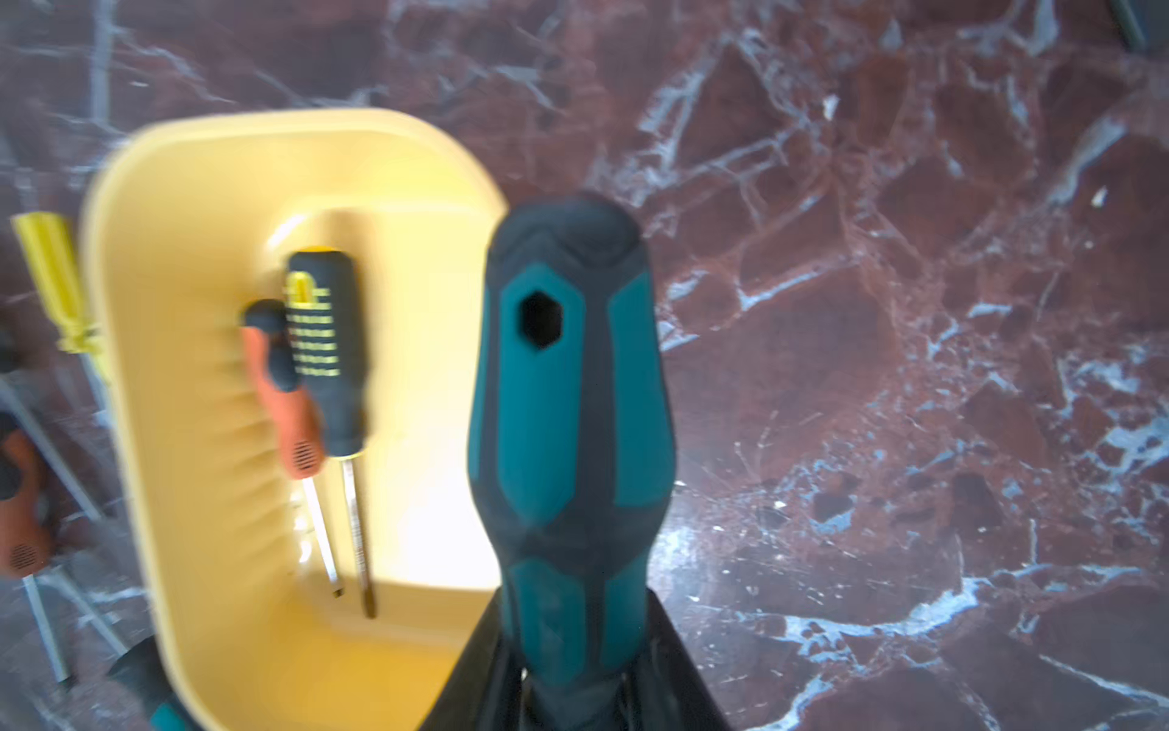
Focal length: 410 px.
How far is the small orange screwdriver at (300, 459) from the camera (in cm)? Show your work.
Physical span ~ 15.7 cm
Endpoints: (255, 301), (339, 595)
Apparent span = sqrt((339 - 255)**2 + (595 - 301)**2) = 306 px
Distance = focal length * physical span / apparent span = 410 * 15.7 / 306 = 21.0 cm
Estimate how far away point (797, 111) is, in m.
0.164
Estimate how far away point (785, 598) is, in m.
0.201
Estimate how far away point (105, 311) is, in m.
0.152
